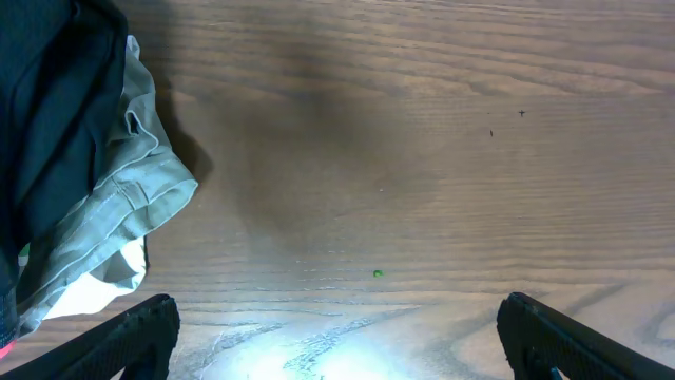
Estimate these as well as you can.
1. Fingertips to the black cloth located at column 61, row 35: how far?
~17.4 centimetres.
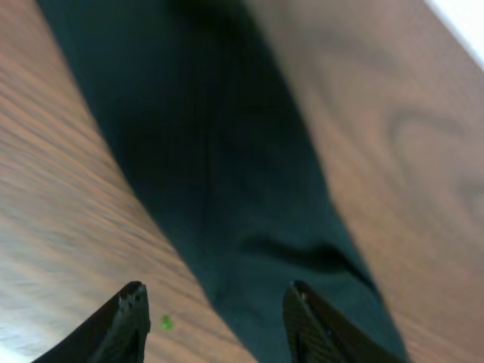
2. Fingertips to the dark cloth located at column 193, row 109: how far?
~11.4 centimetres.
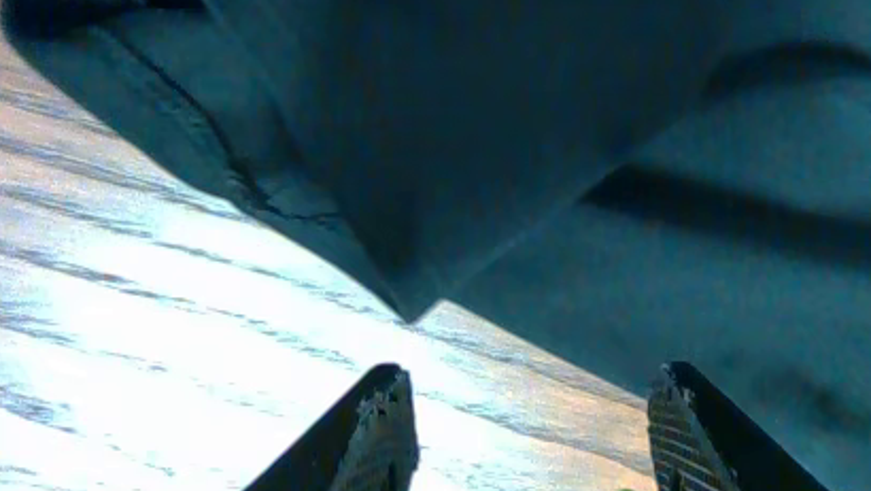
3. Fingertips to the black cloth located at column 640, row 100: how far?
~7.9 centimetres.
